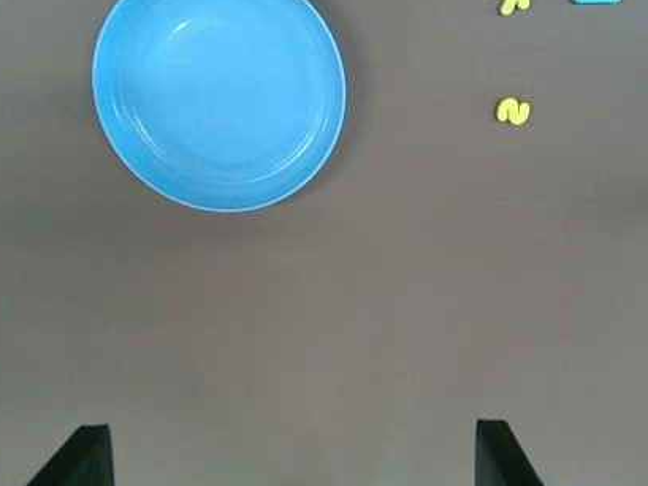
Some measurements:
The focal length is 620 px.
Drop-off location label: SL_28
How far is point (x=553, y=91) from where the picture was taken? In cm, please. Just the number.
48.5
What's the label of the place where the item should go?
The drop-off location label is SL_28.
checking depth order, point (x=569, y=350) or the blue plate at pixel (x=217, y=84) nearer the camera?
blue plate at pixel (x=217, y=84)
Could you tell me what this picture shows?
A round blue plate sits on a plain grey-brown surface, with small yellow letter-like pieces and the edge of a turquoise item at the upper right, and two dark gripper fingers at the bottom.
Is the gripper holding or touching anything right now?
No, the gripper doesn't appear to be holding or touching anything.
